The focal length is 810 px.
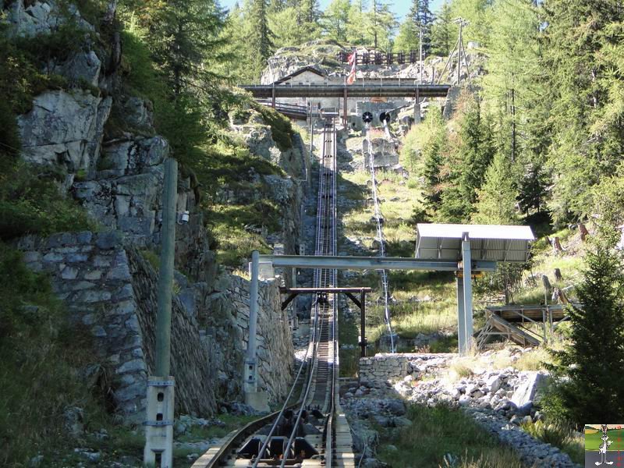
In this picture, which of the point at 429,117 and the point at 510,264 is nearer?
the point at 510,264

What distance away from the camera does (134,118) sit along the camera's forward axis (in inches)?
949

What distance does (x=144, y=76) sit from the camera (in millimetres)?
27266

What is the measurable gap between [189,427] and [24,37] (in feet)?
41.1

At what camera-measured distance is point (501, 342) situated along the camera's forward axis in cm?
3334

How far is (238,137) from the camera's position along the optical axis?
57.5 m

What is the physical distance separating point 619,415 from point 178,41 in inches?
1066

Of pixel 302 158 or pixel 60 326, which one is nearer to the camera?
pixel 60 326

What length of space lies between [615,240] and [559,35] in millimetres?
19636

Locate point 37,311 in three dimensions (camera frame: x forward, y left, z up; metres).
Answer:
(11.69, 3.96, -1.12)

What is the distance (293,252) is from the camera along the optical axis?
51.9 meters

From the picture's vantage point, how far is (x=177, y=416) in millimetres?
12945

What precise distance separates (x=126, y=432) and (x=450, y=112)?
72.4 metres

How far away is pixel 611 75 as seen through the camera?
36406mm

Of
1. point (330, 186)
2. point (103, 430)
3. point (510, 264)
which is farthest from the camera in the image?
point (330, 186)

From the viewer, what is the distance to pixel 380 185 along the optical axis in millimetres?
68688

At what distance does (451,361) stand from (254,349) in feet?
28.7

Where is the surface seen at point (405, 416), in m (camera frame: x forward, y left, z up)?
(18.17, -2.09, -4.11)

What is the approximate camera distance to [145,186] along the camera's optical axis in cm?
2100

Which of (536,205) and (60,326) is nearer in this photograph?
(60,326)

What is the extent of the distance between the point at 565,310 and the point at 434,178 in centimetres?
3448

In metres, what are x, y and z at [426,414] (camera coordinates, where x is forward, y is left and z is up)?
(17.97, -2.54, -4.01)

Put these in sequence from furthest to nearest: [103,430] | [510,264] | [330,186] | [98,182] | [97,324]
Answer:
[330,186] > [510,264] > [98,182] > [97,324] > [103,430]
